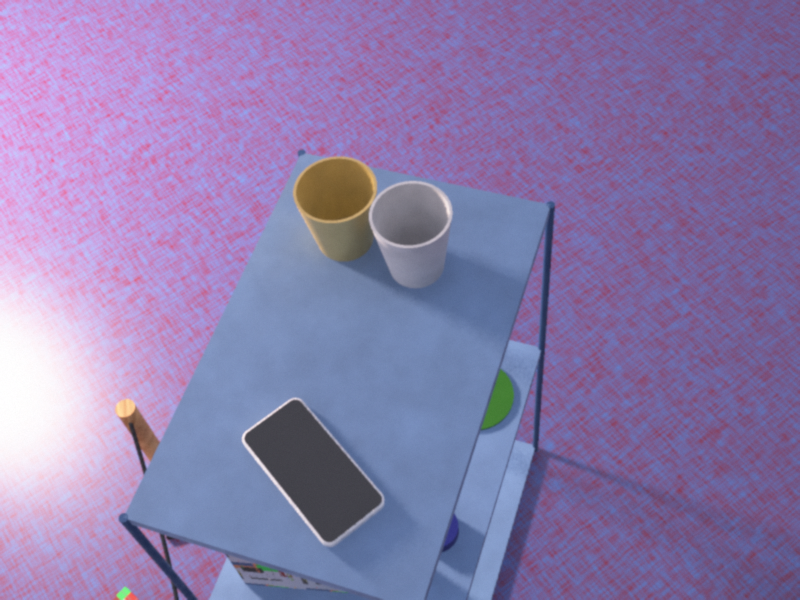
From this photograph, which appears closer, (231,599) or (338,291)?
(338,291)

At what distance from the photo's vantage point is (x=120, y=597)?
5.166 ft

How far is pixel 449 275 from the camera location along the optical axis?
1.102 metres

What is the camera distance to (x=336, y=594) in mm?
1249

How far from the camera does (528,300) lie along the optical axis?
6.024 ft

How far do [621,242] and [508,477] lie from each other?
0.508 m

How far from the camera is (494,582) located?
5.113 ft

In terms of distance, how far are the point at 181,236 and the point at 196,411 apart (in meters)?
0.987

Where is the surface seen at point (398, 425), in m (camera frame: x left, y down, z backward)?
(0.001, 0.122, -1.013)

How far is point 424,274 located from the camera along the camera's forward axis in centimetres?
107.0

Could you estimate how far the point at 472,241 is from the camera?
3.685 ft

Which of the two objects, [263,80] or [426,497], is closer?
[426,497]

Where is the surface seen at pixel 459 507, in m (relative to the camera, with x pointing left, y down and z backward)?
(-0.074, 0.258, -1.295)

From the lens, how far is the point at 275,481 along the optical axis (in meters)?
0.984

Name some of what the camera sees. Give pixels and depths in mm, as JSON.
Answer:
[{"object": "phone", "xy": [313, 472], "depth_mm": 985}]

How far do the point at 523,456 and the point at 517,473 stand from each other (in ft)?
0.101

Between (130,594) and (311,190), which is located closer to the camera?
(311,190)

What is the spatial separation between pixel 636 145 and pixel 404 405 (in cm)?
114.9
